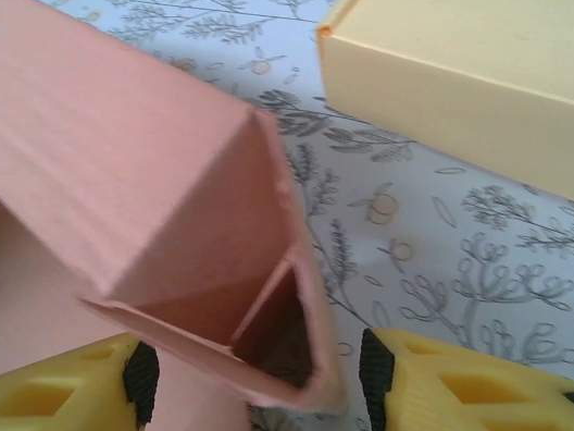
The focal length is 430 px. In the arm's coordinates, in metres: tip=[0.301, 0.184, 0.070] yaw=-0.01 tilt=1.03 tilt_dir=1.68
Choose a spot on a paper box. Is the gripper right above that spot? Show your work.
Paper box: at (460, 44)
Spot straight below the gripper: (293, 388)
Offset right in the image ≈ 0.071 m
Offset up in the image ≈ 0.100 m
Image right, in the arm's axes = (cos(yaw), sin(yaw)) = (cos(-0.01), sin(-0.01)) = (1.000, -0.010)
Image up, in the arm's axes = (-sin(yaw), cos(yaw)) = (0.010, 1.000)
Move = offset right × image right + offset up × image up = 0.071 × (1.000, -0.010) + 0.100 × (0.010, 1.000) = (0.072, 0.099) m
Goal = tip + move = (0.301, 0.184) + (0.072, 0.099) = (0.373, 0.283) m
Distance to move = √(0.072² + 0.099²) = 0.122 m
Lined up (within 0.02 m)? 0.122 ≥ 0.02, so no
